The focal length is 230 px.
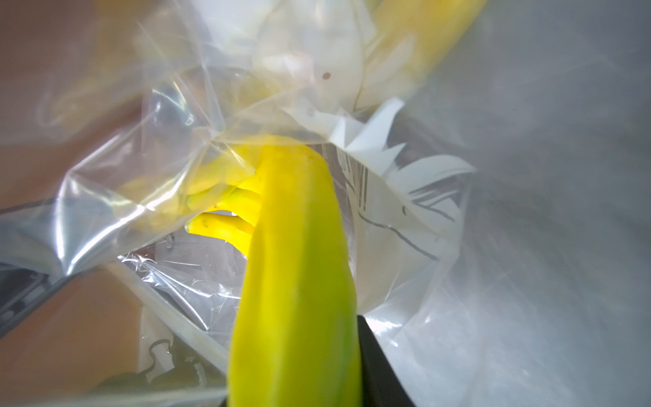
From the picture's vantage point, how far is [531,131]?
13.9 centimetres

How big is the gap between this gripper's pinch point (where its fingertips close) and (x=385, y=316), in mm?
115

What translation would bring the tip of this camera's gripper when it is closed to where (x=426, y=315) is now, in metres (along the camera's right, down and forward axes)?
(0.082, 0.032, 0.079)

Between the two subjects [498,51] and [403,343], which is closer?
[498,51]

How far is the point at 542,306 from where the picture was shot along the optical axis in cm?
13.6

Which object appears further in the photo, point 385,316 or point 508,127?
point 385,316

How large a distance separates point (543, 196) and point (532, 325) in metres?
0.073

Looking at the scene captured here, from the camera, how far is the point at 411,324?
18.0 cm

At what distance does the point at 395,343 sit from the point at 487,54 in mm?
210

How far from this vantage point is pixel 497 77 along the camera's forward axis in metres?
0.148

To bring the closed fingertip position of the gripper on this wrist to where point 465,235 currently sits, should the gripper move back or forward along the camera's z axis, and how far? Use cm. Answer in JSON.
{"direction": "forward", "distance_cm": 6.4}

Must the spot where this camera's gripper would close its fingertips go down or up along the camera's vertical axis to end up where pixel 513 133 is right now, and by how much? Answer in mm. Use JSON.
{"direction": "up", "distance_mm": 89}

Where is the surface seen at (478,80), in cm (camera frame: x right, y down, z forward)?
(10.8, -7.4, 15.4)

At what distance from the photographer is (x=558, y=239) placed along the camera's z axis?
132 mm

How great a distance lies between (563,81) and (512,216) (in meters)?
0.076

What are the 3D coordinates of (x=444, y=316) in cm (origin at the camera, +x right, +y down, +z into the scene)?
(9.2, 8.0, 16.7)

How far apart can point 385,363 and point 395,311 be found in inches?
5.03

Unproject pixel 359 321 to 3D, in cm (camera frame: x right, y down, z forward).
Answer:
(1.6, 4.5, 8.9)

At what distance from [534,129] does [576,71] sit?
3.3 cm

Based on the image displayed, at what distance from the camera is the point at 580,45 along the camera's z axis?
0.415 ft

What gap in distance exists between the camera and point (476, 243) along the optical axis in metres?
0.155

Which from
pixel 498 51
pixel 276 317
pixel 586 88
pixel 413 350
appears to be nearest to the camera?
pixel 276 317

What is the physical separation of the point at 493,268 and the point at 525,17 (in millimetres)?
148

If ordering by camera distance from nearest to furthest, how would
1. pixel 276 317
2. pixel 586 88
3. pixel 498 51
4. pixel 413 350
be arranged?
pixel 276 317, pixel 586 88, pixel 498 51, pixel 413 350

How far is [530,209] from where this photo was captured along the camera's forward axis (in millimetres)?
139

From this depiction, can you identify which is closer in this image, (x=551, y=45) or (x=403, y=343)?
(x=551, y=45)

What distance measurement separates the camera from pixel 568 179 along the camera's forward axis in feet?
0.425
